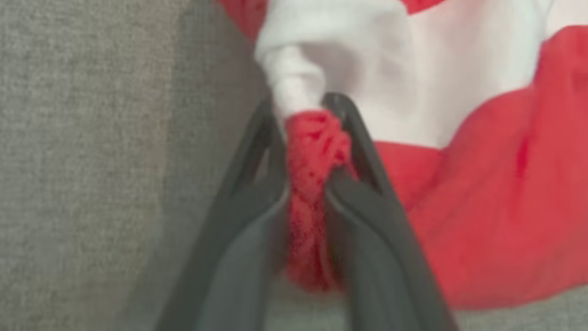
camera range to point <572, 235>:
14.4 centimeters.
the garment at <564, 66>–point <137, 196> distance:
11.7 centimeters.
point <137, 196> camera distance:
13.7 centimeters.
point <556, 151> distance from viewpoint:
14.2 centimeters.
